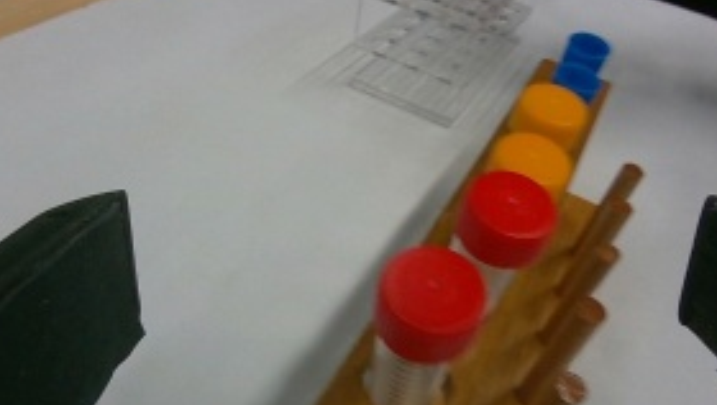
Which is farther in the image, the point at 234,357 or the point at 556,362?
the point at 234,357

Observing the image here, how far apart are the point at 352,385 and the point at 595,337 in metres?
0.169

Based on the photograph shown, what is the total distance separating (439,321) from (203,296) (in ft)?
0.582

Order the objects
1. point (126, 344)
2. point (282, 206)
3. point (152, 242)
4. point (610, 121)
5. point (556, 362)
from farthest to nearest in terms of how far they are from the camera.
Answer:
point (610, 121) > point (282, 206) > point (152, 242) > point (556, 362) > point (126, 344)

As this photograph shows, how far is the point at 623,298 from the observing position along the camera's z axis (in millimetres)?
282

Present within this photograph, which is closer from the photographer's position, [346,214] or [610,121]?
[346,214]

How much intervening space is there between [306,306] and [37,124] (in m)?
0.200

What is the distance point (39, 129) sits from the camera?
0.319m

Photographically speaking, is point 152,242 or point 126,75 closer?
point 152,242

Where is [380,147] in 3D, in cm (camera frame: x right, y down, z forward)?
(1.4, -3.4, 34.6)

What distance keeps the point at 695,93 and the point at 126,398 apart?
17.98 inches

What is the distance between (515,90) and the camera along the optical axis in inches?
16.30

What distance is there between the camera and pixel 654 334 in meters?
0.268

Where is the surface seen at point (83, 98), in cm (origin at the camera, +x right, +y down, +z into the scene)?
(-17.2, -6.5, 34.5)

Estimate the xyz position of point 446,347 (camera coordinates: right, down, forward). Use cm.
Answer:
(1.6, 2.6, 10.2)

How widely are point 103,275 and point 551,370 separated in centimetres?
16.3

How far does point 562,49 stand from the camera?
0.470 meters

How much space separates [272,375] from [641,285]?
0.194 metres

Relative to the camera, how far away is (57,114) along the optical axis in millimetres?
331

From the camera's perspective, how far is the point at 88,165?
0.304 meters

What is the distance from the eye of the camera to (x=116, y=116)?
33.7 centimetres

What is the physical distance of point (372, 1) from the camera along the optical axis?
492mm

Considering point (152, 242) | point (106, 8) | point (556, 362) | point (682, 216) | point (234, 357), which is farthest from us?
point (106, 8)
